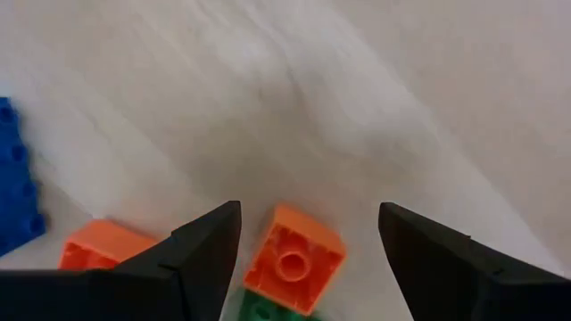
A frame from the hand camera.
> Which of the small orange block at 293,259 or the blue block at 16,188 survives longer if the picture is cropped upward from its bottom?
the blue block
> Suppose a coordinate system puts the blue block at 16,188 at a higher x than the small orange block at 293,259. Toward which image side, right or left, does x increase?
left
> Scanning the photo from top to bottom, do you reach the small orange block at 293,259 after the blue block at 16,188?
yes
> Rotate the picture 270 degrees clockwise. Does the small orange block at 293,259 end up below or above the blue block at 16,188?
above
